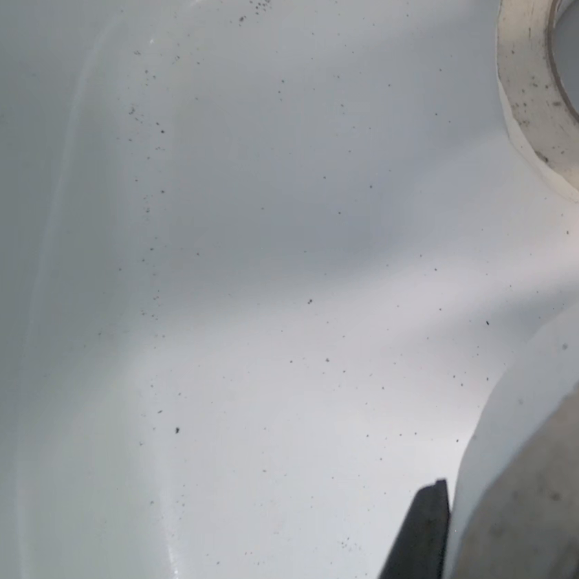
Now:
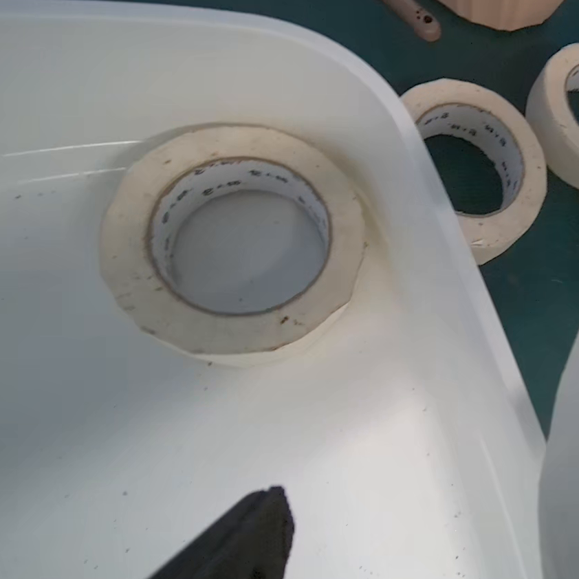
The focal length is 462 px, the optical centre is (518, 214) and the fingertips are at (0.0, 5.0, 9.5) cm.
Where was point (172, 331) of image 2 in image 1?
[566, 163]
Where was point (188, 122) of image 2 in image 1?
out of view
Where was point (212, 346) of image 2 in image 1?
out of view
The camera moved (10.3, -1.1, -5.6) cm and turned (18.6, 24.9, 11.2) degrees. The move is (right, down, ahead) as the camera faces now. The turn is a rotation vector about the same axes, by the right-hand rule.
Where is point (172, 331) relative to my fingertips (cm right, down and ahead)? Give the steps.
In image 1: (566, 163)
Lens distortion: small
Without the rotation = (566, 163) rotated by (-18.6, -24.9, -11.2) degrees = (362, 330)
Disparity in x = 362 - 172 = 190 px
Pixels from centre = 362 - 518 = -156 px
Depth = (focal length · move right - pixels from centre · move ahead) / disparity = (462 · 10.3 - (-156) · (-5.6)) / 190 = (4758.6 - 873.6) / 190 = 3885 / 190 = 20.4 cm
Right of the camera ≈ -15.3 cm
Down from the camera ≈ 4.8 cm
Offset = (right, down, depth) - fingertips = (-15.3, 4.8, 20.4) - (0.0, 5.0, 9.5) = (-15.3, -0.2, 10.9) cm
Between the fingers? no
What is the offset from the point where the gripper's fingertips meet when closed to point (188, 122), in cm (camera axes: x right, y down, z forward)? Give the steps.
In image 1: out of view, so can't triangulate
Depth by eye ≈ 24.8 cm
Right of the camera ≈ -17.7 cm
Down from the camera ≈ -4.7 cm
Offset = (right, down, depth) - fingertips = (-17.7, -4.7, 24.8) - (0.0, 5.0, 9.5) = (-17.7, -9.7, 15.3) cm
Between the fingers? no
